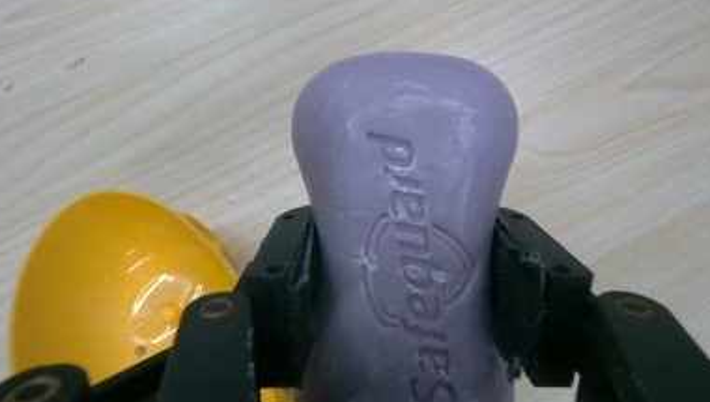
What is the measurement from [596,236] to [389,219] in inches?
6.44

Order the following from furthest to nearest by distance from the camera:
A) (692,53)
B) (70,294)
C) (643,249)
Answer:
(692,53) → (643,249) → (70,294)

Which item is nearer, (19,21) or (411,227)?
(411,227)

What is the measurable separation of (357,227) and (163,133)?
6.14 inches

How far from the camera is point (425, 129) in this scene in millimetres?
80

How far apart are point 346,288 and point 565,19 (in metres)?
0.220

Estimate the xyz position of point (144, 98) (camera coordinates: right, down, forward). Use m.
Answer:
(-0.105, -0.051, 0.205)

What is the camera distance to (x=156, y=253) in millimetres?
160

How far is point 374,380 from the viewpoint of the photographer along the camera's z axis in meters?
0.081

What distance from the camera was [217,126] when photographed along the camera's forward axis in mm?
203

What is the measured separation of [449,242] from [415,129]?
0.92 inches

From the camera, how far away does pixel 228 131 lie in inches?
7.98

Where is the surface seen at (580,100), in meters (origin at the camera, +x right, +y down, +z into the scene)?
(0.121, -0.054, 0.214)

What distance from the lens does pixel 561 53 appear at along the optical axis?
22.0 centimetres

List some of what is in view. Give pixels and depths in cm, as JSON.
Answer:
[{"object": "yellow bowl-shaped dish", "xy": [111, 288], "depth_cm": 15.8}]

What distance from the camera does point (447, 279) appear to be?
0.081 m

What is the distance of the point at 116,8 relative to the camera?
215 millimetres

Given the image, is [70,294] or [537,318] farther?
[70,294]
